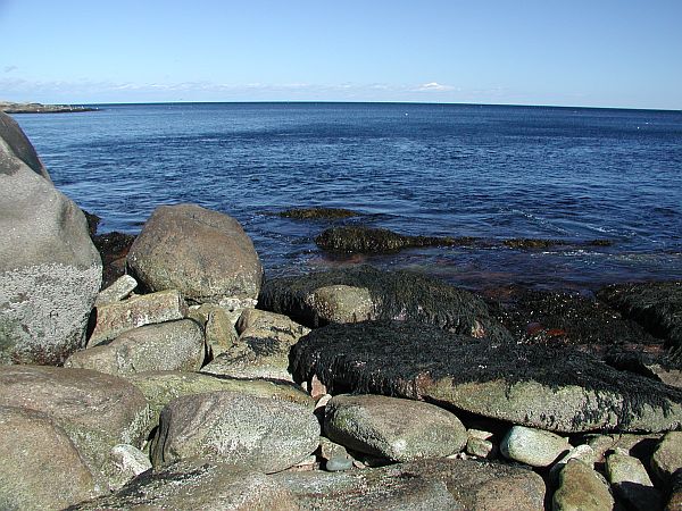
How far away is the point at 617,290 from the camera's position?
11.4 metres

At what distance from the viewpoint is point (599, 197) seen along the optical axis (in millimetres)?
24641

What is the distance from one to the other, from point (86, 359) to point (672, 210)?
20834 millimetres

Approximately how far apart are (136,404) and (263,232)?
39.8ft

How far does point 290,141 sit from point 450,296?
147ft

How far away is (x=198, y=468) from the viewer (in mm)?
4730

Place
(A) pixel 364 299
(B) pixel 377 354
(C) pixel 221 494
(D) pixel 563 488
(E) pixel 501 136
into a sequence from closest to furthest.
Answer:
1. (C) pixel 221 494
2. (D) pixel 563 488
3. (B) pixel 377 354
4. (A) pixel 364 299
5. (E) pixel 501 136

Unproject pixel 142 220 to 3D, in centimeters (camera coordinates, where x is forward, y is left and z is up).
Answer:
(1931, 609, 107)

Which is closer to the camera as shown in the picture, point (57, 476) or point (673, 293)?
point (57, 476)

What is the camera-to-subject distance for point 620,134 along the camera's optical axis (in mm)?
74188

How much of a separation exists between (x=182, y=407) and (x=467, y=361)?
3.18 metres

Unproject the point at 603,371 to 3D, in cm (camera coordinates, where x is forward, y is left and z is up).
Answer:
(709, -295, -131)

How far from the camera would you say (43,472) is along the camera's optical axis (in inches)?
185

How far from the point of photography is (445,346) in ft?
25.0

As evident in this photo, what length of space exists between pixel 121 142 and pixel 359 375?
4800cm

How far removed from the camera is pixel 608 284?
12430mm

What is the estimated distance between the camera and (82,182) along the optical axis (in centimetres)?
2748

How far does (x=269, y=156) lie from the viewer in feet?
129

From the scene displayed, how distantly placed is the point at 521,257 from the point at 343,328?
25.8 ft

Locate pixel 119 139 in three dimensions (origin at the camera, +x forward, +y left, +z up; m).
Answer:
(55.06, 19.36, 10.21)

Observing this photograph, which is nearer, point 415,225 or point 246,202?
point 415,225

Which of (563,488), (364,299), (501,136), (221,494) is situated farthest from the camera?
(501,136)

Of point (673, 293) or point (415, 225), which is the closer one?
point (673, 293)
